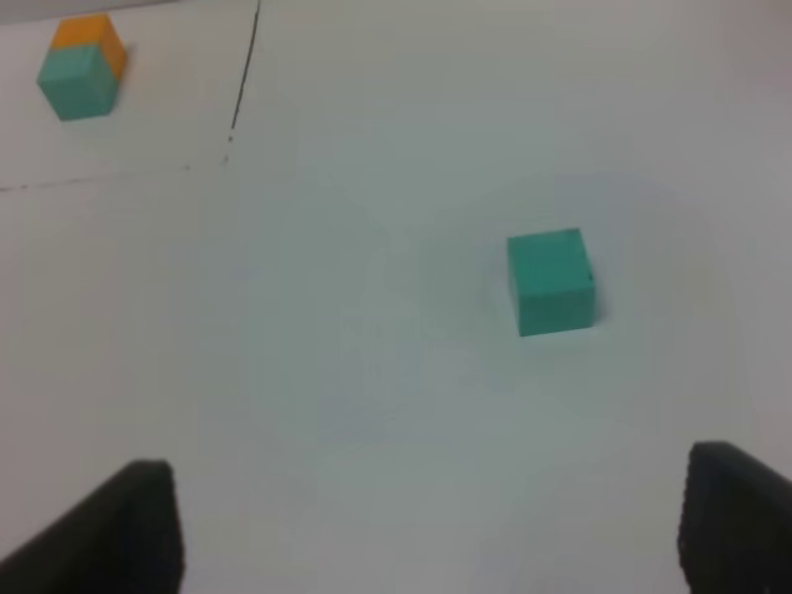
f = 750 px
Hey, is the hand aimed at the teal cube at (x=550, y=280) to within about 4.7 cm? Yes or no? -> No.
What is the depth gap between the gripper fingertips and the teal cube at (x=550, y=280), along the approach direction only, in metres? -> Still 0.267 m.
